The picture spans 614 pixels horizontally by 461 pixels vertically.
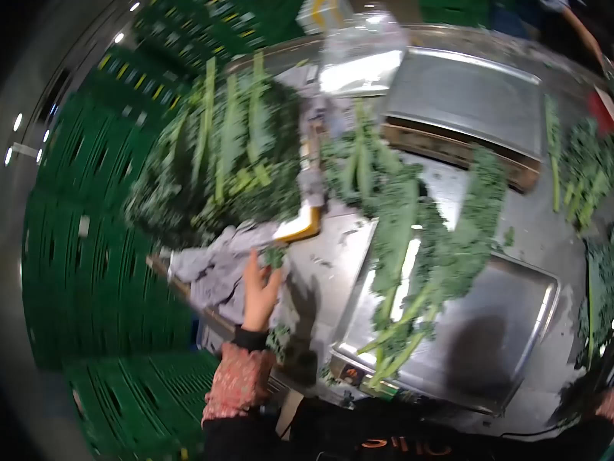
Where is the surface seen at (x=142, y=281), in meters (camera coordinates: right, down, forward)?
(-1.092, 0.317, 1.248)

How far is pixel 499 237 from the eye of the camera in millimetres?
341

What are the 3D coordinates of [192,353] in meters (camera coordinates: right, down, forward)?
(-1.024, 1.053, 1.694)

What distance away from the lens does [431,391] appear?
0.267 m

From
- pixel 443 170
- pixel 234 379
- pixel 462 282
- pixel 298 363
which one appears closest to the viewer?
pixel 462 282

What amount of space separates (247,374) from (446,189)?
0.498 m

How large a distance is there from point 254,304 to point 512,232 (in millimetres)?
500

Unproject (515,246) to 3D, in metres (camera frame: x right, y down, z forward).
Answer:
(0.403, 0.029, 0.326)

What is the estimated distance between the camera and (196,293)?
722 millimetres

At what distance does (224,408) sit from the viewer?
0.266 metres

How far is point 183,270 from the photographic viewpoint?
2.260 feet

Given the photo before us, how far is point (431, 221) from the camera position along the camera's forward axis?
293mm

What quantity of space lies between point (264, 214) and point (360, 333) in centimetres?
32.6

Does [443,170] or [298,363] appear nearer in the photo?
[443,170]

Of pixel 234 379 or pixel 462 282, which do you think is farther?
pixel 234 379

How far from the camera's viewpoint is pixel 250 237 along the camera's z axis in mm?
573

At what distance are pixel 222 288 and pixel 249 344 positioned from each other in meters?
0.340

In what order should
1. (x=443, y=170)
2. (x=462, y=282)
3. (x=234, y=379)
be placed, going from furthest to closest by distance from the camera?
(x=443, y=170) > (x=234, y=379) > (x=462, y=282)

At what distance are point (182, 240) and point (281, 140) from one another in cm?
43.4

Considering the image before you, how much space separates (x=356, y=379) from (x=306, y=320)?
0.182m

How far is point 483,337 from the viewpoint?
256 millimetres

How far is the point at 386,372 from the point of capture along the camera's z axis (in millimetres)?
286
